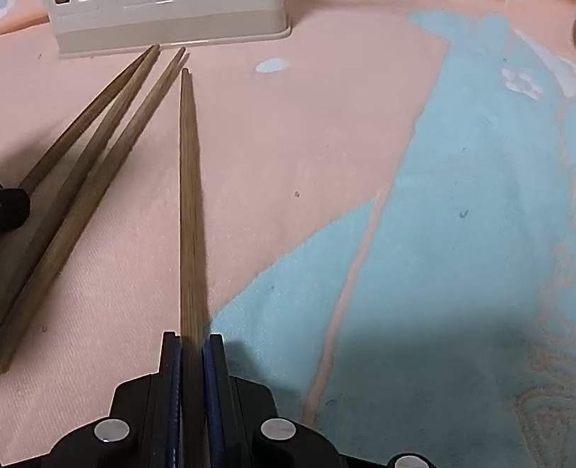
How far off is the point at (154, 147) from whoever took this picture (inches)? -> 8.0 inches
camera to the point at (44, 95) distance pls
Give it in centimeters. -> 25.7 centimeters
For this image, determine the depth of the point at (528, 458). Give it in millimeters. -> 102 millimeters
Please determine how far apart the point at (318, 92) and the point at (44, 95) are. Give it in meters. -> 0.186 meters
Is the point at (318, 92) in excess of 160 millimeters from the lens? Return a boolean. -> True
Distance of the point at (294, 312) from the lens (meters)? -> 0.140 meters
